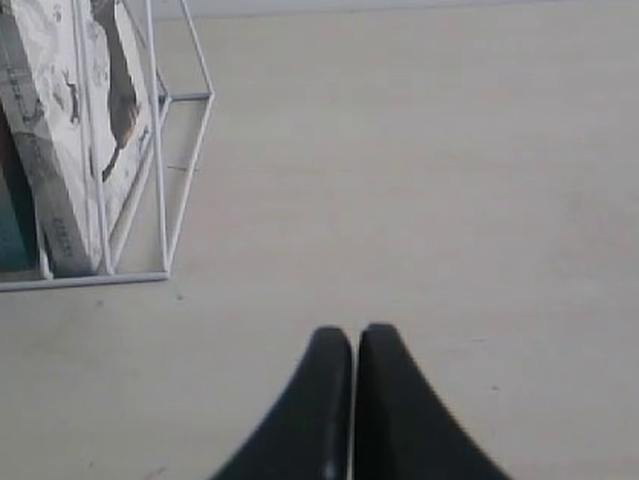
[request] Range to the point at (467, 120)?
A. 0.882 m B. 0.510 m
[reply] B. 0.510 m
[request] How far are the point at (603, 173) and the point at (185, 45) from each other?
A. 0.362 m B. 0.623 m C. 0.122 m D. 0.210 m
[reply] A. 0.362 m
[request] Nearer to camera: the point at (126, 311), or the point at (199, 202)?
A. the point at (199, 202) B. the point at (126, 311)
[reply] B. the point at (126, 311)
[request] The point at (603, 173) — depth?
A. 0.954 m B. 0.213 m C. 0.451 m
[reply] C. 0.451 m
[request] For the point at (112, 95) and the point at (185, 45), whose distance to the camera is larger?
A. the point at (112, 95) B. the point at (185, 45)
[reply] B. the point at (185, 45)
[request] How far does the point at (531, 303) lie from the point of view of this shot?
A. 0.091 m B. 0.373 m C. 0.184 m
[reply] B. 0.373 m
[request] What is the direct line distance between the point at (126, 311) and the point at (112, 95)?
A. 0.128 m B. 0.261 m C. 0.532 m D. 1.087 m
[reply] A. 0.128 m
